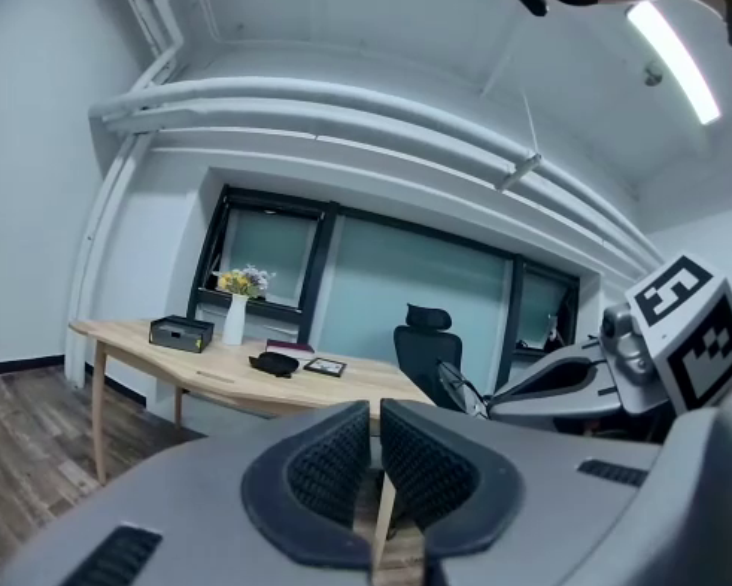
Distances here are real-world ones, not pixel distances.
**Question:** Determine the distance from the spot at pixel (573,233) to the spot at pixel (281,269). Reply in plain English.
**Answer:** The estimated distance from the spot at pixel (281,269) to the spot at pixel (573,233) is 2.57 m.

**Question:** Determine the distance from the spot at pixel (553,169) to the spot at pixel (264,187). Reply in plain English.
**Answer:** The estimated distance from the spot at pixel (264,187) to the spot at pixel (553,169) is 2.00 m.

**Question:** Determine the distance from the spot at pixel (582,288) to the spot at pixel (337,152). Reply in plain English.
**Answer:** The estimated distance from the spot at pixel (337,152) to the spot at pixel (582,288) is 2.72 m.

**Question:** Looking at this photo, would you say the spot at pixel (428,173) is nearer to the camera than the spot at pixel (582,288)?
**Answer:** yep

**Question:** Compute the depth of the spot at pixel (264,187) in camera coordinates. Reply in plain English.
**Answer:** In camera coordinates, the spot at pixel (264,187) has a depth of 1.57 m.

